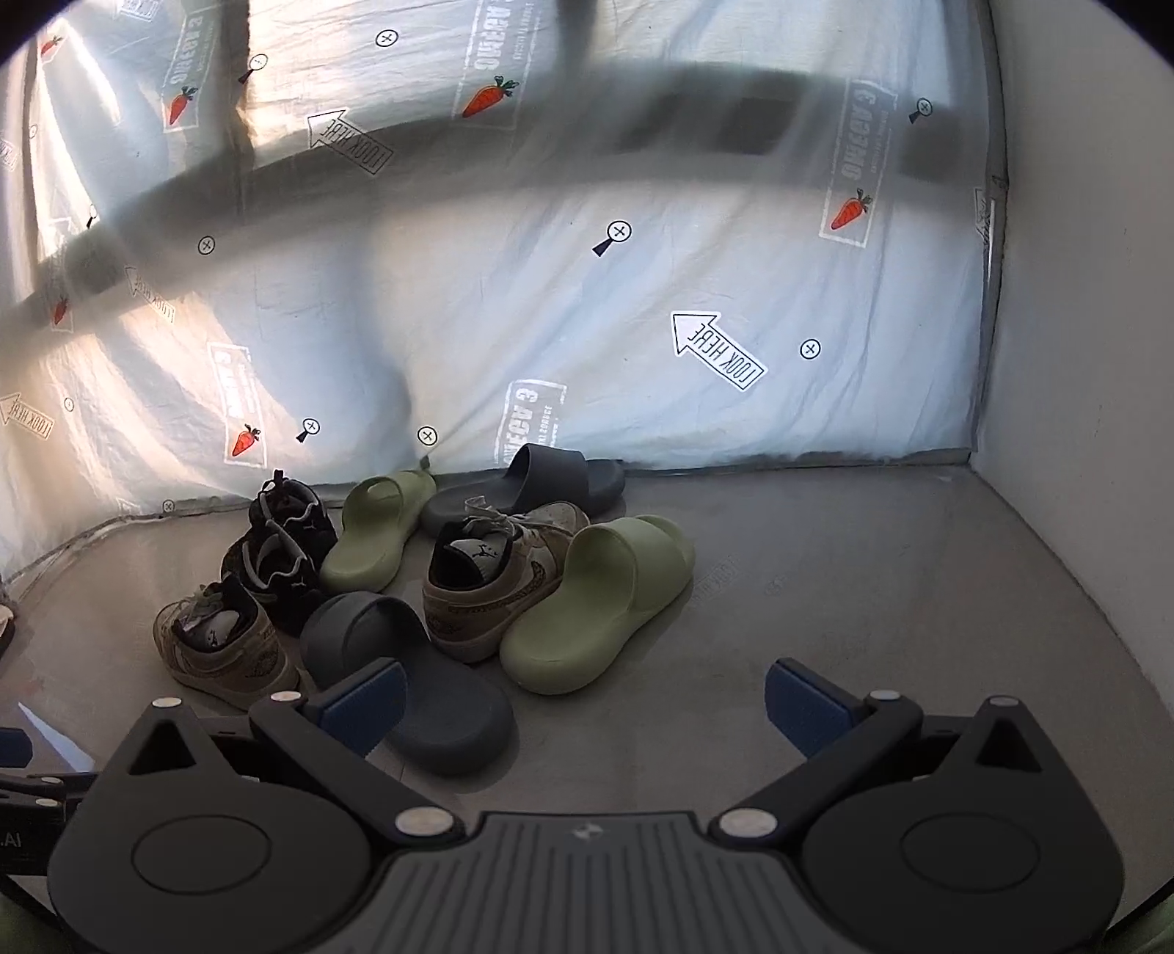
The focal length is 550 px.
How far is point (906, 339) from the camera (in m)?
0.64
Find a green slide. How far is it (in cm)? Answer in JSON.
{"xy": [629, 568], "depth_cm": 52.2}
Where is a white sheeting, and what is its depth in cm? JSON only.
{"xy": [401, 266], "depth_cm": 59.6}
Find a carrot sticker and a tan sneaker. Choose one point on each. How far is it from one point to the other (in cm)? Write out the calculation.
Carrot sticker: at (503, 87), depth ≈ 47.5 cm
Tan sneaker: at (495, 564), depth ≈ 51.0 cm
Gap across the image ≈ 54.8 cm
Depth gap = 51.0 - 47.5 = 3.5 cm
Total distance = sqrt(gap across the image^2 + depth gap^2) = sqrt(54.8^2 + 3.5^2) = 54.9 cm
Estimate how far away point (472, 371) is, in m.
0.69
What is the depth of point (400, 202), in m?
0.55
